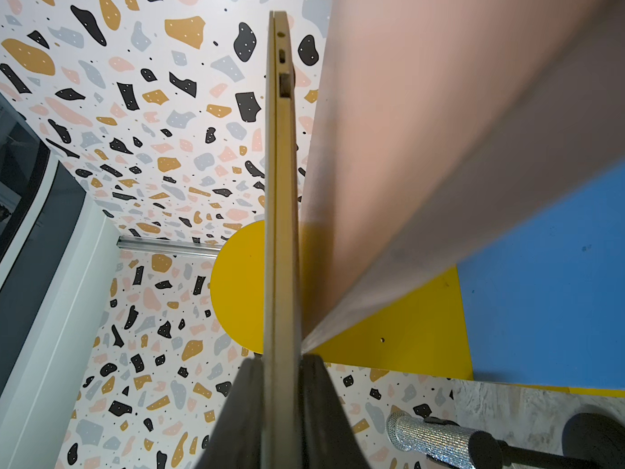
The lateral offset of the blue board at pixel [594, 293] from the gripper fingertips is 0.279 meters to the right.
The gripper's remaining advance to be level with the blue board is 0.149 meters.
